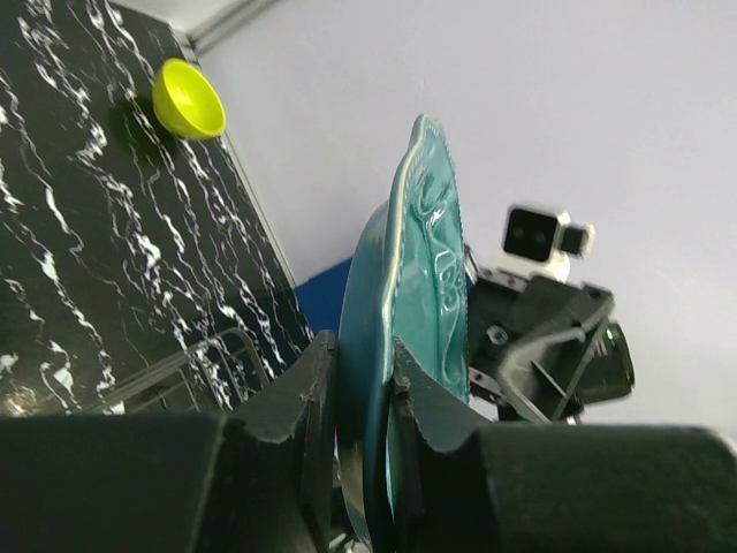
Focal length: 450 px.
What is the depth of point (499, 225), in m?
0.760
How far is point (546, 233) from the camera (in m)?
0.347
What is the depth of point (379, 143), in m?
0.780
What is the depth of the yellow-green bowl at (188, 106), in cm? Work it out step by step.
True size ≈ 11.1 cm
Edge pixels: (189, 63), (189, 137)
Apparent size = 137 − 63 = 74 px
Distance = focal length × true size ÷ apparent size = 450 × 11.1 ÷ 74 = 67.5 cm
